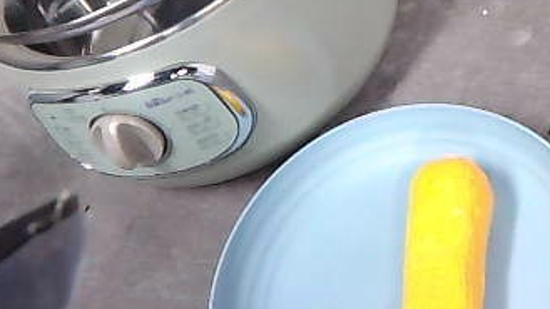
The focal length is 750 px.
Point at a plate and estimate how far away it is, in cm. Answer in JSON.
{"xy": [290, 306], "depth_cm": 39.3}
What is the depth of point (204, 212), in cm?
46.0
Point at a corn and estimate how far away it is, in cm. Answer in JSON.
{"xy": [447, 298], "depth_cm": 33.4}
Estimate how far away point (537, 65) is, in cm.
44.5
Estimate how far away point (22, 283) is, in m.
0.106
